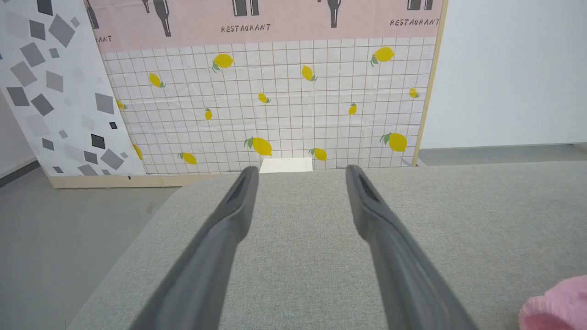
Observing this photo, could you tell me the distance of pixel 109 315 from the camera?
24.2cm

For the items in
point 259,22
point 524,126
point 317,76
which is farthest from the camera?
point 524,126

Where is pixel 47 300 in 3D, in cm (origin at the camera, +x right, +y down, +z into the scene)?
(-68.9, 41.1, 59.2)

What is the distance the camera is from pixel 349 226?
318 mm

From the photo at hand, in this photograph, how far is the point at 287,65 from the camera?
794mm

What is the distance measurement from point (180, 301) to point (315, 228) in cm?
28.2

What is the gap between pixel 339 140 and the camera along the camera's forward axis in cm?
91.6

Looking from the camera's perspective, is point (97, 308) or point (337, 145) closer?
point (97, 308)

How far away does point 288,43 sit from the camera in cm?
76.1

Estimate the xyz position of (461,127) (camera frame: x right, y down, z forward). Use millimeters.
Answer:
(797, -138, 1038)

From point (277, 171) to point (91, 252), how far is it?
2.277 ft

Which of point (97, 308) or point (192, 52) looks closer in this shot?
point (97, 308)

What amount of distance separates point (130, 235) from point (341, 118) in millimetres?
890

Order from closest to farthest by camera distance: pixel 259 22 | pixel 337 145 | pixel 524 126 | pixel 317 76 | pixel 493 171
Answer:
pixel 493 171 < pixel 259 22 < pixel 317 76 < pixel 337 145 < pixel 524 126

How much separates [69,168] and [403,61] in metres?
1.492

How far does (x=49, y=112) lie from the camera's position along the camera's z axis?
882mm

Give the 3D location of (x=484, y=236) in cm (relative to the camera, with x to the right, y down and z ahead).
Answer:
(25.0, 10.3, 28.2)

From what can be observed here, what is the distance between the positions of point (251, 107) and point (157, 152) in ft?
1.532

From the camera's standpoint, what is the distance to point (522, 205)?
1.077 feet

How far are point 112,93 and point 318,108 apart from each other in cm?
78.6

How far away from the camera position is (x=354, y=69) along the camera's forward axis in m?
0.794

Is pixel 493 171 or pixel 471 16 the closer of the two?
pixel 493 171

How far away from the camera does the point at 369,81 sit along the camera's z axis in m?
0.809
